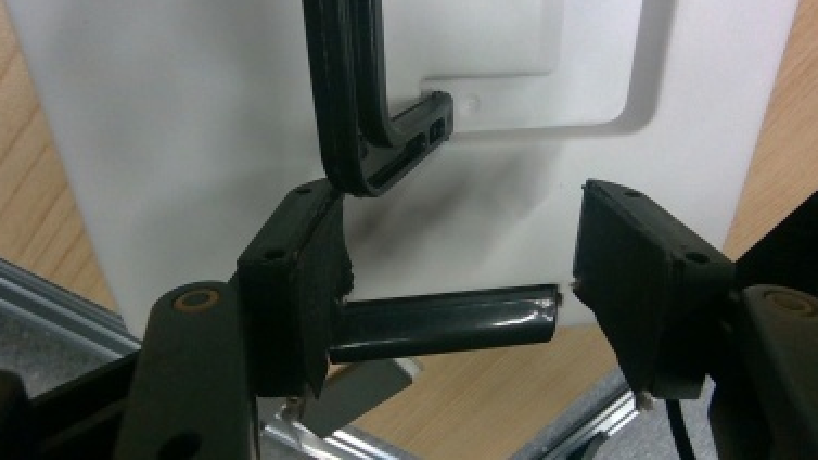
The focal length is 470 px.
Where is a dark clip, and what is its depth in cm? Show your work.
Position in the image: (448, 322)
Edge pixels: (443, 293), (449, 351)
Size in pixels = √((449 - 443)² + (351 - 293)²) = 58 px
Real size ≈ 1.7 cm
Depth = focal length · real size / size in pixels = 470 · 1.7 / 58 = 13.8 cm
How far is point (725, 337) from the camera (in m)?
0.071
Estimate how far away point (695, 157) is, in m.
0.127
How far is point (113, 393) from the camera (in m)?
0.065
